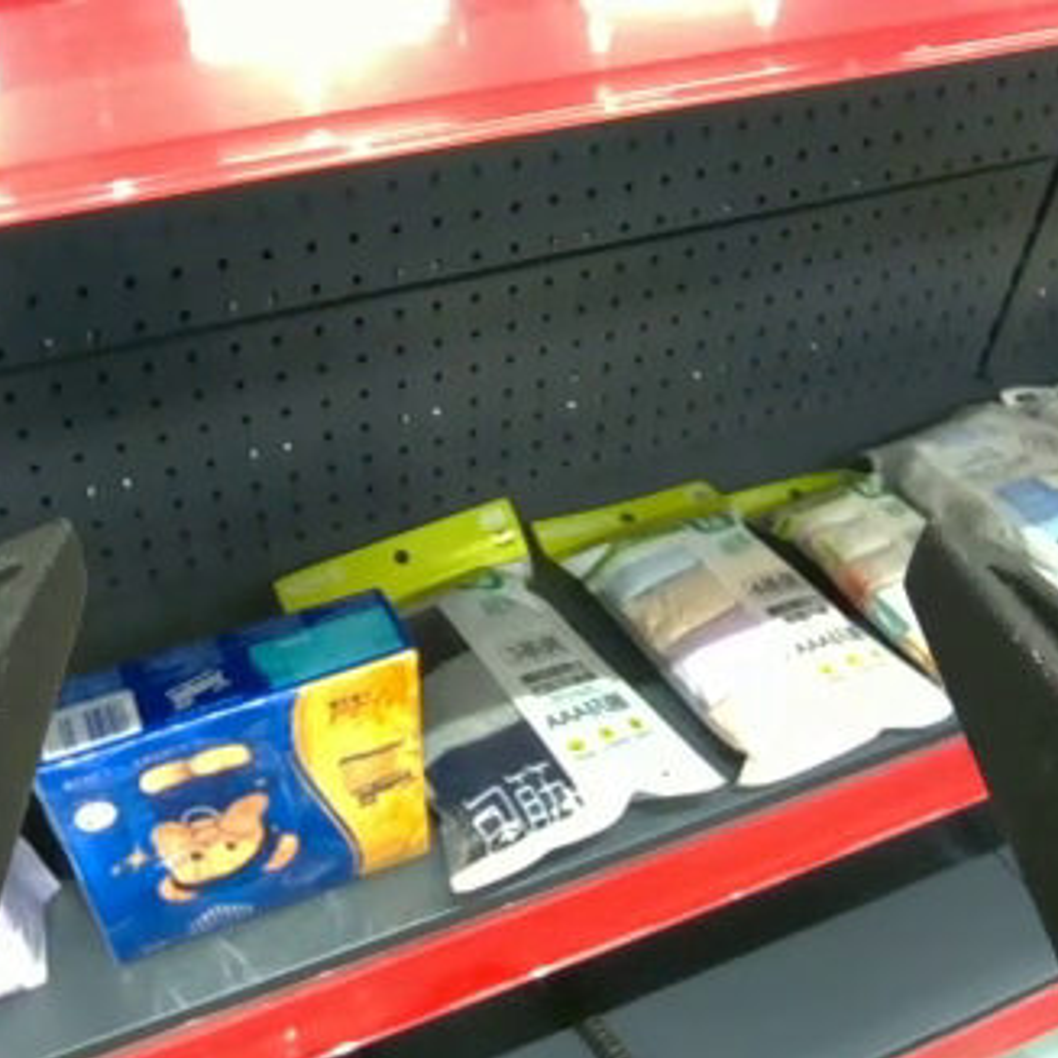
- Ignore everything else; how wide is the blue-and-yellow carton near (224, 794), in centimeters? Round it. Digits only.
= 16
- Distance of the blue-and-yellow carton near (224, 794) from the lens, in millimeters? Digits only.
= 447
